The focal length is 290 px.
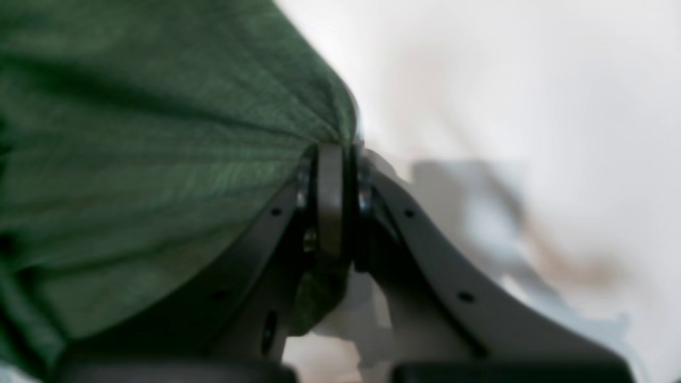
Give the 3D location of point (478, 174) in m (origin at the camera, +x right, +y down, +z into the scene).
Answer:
(0.052, -0.007, 0.112)

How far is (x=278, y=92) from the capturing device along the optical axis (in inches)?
4.70

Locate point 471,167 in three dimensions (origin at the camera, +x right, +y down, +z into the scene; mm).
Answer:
(50, -9, 111)

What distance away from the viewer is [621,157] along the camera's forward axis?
100 millimetres

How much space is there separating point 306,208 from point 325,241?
0.041ft

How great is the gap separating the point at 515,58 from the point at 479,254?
0.074m

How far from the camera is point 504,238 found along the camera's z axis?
0.114 meters

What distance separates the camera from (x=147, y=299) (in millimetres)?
139

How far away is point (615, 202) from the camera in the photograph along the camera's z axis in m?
0.104

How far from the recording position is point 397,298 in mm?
80

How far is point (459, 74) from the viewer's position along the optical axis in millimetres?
104

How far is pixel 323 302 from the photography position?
0.126 m

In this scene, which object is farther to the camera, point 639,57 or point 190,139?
point 190,139

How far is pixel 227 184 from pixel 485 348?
0.113m

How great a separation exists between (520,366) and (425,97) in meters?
0.091

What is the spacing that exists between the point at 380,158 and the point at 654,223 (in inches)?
3.98

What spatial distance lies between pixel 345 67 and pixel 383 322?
0.358ft

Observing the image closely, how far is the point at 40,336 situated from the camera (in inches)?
5.72

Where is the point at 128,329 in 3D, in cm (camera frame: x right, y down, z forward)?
(-3.6, 2.3, 4.8)
